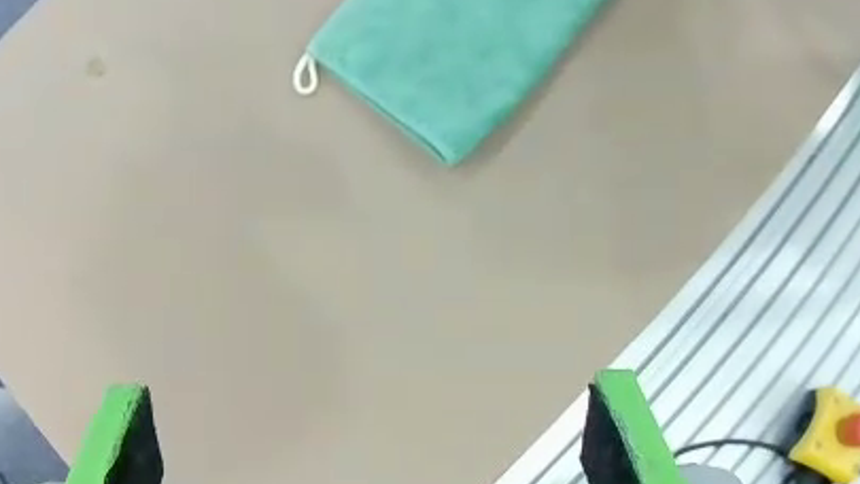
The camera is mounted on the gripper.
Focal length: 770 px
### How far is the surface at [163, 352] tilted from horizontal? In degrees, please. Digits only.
0

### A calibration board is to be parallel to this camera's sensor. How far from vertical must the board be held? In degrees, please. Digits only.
84

